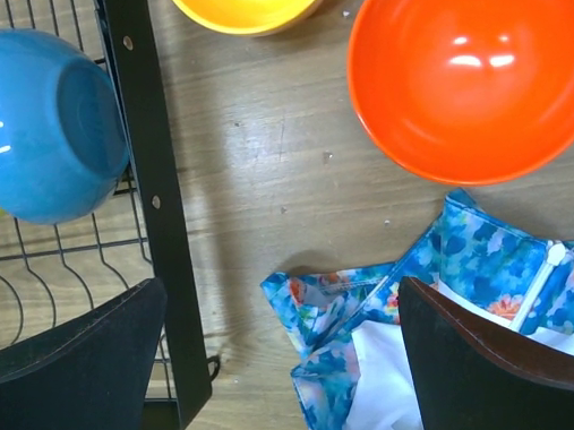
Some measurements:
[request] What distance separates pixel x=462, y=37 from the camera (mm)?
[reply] About 219 mm
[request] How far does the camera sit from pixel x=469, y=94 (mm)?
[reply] About 220 mm
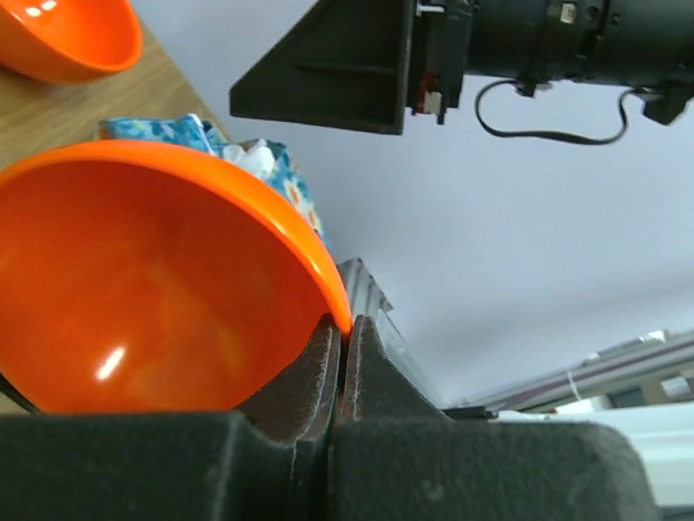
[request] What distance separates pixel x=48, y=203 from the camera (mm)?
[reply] About 140 mm
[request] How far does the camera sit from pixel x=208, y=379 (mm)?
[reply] About 180 mm
